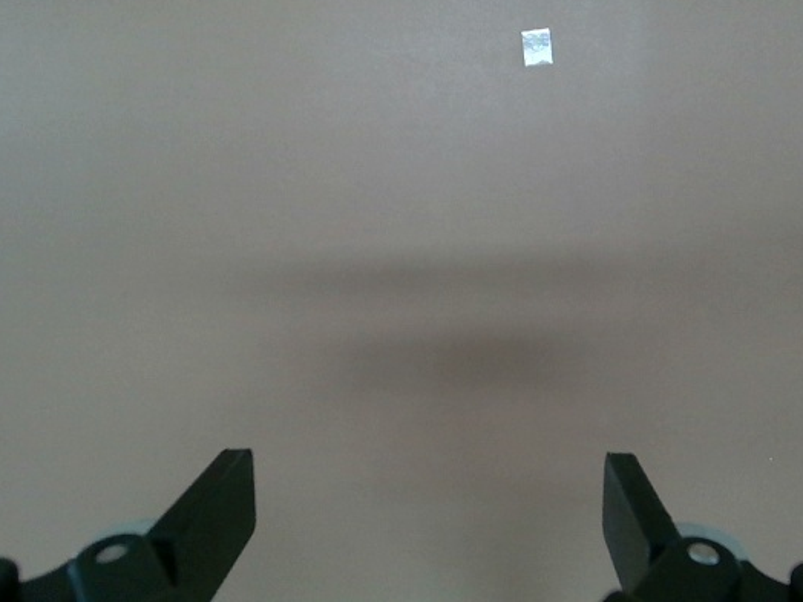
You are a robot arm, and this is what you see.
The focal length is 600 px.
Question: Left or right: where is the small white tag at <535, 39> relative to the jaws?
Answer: Relative to the end effector, the small white tag at <535, 39> falls on the right.

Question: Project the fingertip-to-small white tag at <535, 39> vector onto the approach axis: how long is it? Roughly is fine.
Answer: The gripper's remaining advance to be level with the small white tag at <535, 39> is 36 cm.

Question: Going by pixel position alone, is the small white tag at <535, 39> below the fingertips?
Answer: No.

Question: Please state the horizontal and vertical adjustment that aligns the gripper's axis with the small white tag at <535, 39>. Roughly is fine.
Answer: In the gripper frame, pointing the fingers straight at the small white tag at <535, 39> calls for a shift of 7 cm to the right and 20 cm up.

